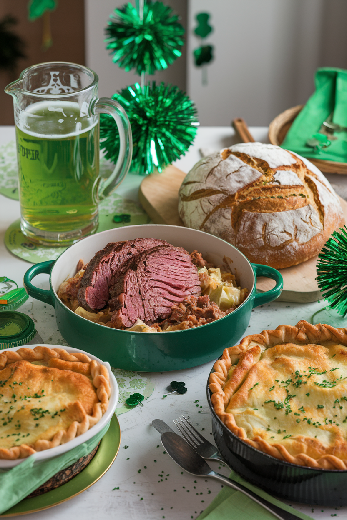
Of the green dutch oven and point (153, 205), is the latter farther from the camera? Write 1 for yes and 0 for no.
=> 1
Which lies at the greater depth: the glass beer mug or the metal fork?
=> glass beer mug
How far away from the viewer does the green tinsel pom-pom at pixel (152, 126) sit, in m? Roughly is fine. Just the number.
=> 0.95
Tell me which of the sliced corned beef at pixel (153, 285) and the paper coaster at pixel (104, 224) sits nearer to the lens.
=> sliced corned beef
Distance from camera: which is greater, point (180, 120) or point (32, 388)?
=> point (180, 120)
